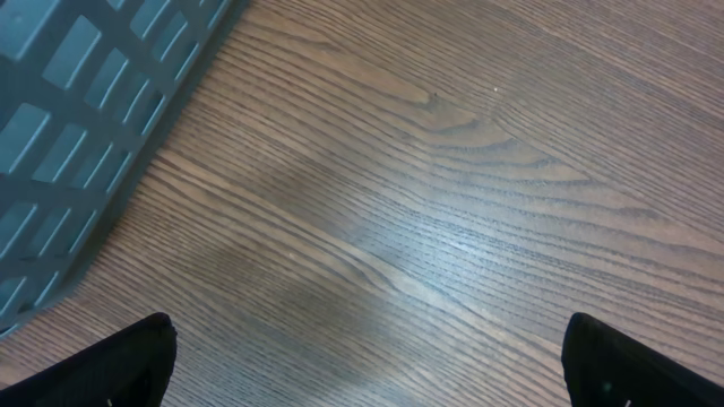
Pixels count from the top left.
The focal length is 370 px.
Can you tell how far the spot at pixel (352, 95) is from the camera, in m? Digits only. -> 0.262
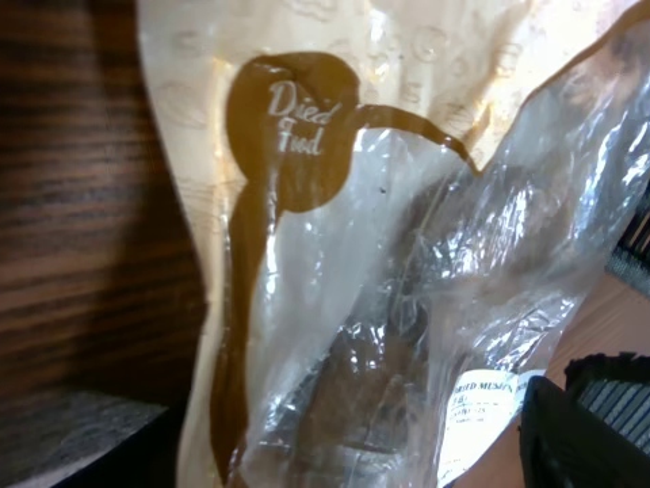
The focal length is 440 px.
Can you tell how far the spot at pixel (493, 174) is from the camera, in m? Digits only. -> 0.097
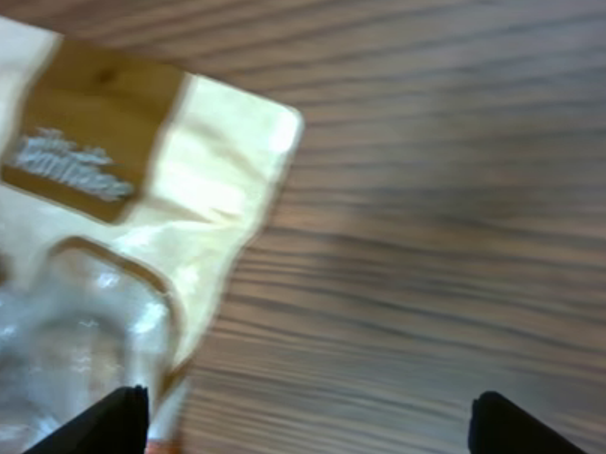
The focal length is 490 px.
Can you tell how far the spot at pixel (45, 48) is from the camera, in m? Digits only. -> 0.209
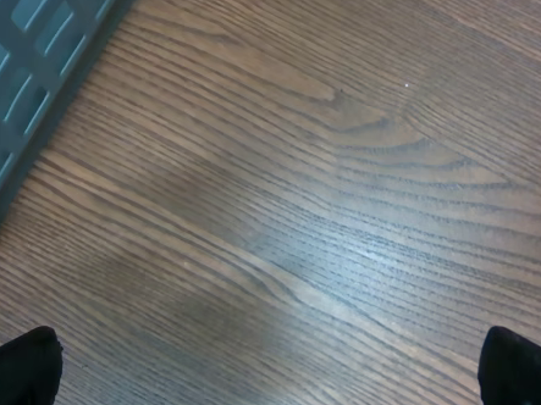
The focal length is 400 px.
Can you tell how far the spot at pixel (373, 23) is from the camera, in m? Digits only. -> 0.278
